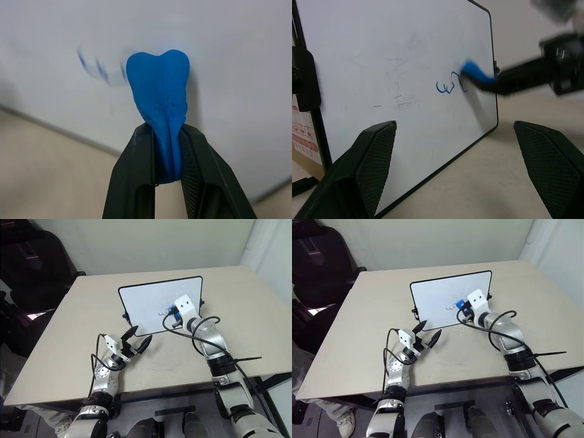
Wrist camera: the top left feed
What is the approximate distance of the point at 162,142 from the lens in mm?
80

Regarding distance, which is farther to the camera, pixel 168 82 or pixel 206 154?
pixel 168 82

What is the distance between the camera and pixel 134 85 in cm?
9.7

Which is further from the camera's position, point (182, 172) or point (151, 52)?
point (151, 52)

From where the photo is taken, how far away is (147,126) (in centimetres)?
8.8

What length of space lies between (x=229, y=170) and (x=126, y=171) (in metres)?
0.04

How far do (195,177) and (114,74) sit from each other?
9.2 centimetres

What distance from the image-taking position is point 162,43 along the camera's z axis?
113mm

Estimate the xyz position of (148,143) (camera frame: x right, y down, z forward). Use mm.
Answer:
(2, 14, 72)

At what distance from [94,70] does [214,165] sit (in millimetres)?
105

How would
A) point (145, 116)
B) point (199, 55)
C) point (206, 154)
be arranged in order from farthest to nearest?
point (199, 55) > point (145, 116) > point (206, 154)

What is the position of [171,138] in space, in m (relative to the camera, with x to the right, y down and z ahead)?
(0.013, 0.014, 0.083)

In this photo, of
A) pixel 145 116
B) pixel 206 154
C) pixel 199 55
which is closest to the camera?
pixel 206 154

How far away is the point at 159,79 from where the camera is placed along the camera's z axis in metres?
0.10

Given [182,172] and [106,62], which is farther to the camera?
[106,62]

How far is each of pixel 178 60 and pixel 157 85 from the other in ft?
0.07

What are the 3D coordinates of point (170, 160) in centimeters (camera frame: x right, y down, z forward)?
(1.1, 2.2, 7.8)

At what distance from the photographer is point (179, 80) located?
0.318 feet

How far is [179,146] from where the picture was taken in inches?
3.20

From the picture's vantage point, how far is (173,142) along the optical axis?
8.2cm

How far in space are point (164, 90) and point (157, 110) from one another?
0.01 metres

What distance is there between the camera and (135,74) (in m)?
0.10
